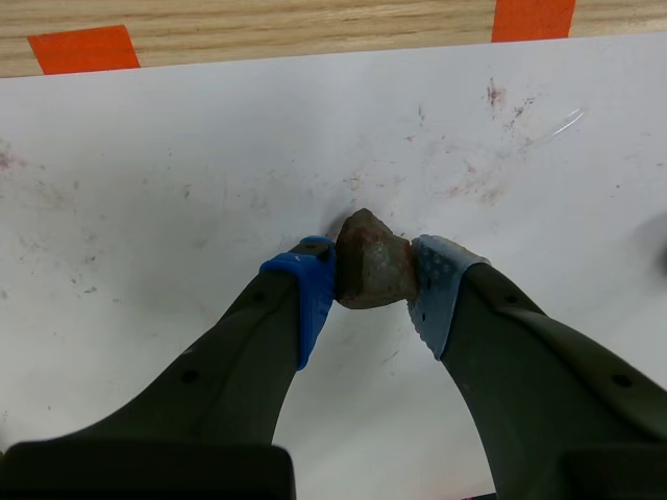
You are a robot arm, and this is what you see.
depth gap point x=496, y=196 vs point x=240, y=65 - 0.03m
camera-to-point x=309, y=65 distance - 0.09m
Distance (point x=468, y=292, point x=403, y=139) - 0.04m
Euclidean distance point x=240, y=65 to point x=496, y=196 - 0.08m
